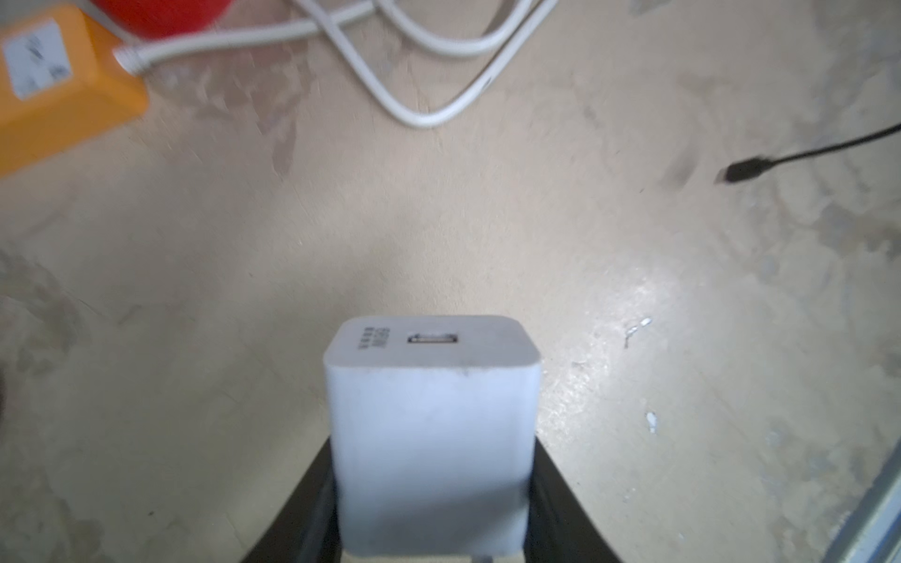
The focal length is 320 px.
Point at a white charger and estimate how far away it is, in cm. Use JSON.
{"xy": [433, 382], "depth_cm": 6.8}
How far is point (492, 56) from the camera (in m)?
0.194
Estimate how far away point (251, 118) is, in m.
0.198
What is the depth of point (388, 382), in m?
0.067
